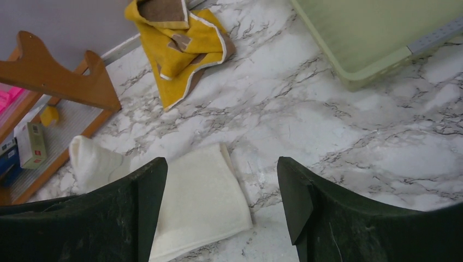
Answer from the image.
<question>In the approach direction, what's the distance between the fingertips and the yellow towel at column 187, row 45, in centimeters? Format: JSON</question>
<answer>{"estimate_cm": 31.0}</answer>
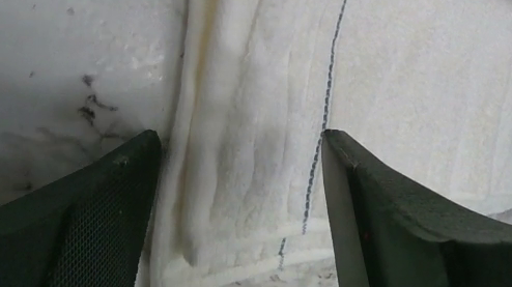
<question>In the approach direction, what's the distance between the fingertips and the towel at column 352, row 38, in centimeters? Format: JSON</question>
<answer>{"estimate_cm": 6.2}</answer>
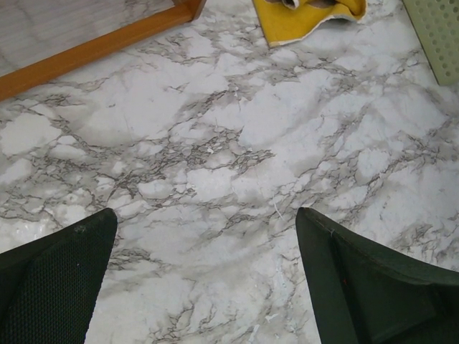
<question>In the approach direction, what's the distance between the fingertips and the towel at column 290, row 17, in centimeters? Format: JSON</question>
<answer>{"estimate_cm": 38.8}</answer>
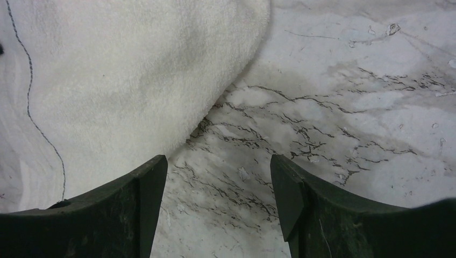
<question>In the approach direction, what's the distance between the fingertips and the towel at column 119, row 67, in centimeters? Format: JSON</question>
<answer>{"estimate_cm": 6.6}</answer>
